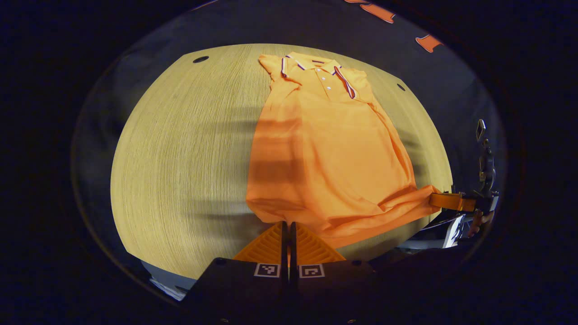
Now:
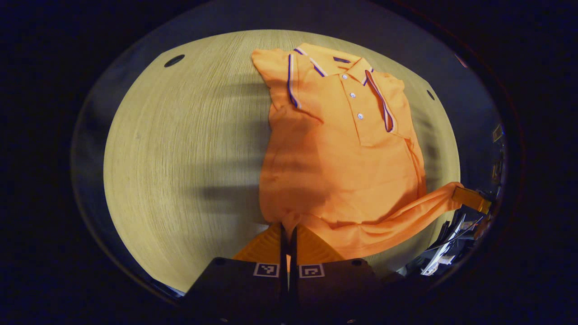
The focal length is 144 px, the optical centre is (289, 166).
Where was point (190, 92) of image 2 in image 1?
[218, 76]
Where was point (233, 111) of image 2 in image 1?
[248, 84]
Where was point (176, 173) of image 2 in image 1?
[203, 112]
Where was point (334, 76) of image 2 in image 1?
[311, 70]
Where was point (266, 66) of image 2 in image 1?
[269, 64]
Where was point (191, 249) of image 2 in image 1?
[192, 170]
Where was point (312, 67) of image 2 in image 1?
[296, 64]
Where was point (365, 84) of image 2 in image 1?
[334, 74]
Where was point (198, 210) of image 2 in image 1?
[213, 132]
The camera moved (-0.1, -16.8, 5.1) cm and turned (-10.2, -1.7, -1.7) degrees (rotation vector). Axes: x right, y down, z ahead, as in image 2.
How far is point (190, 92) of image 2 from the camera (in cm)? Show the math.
Same point in image 1: (218, 76)
Lens distortion: too large to triangulate
Depth ≈ 16.4 cm
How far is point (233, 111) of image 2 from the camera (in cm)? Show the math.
Same point in image 1: (248, 84)
Lens distortion: too large to triangulate
Depth ≈ 17.4 cm
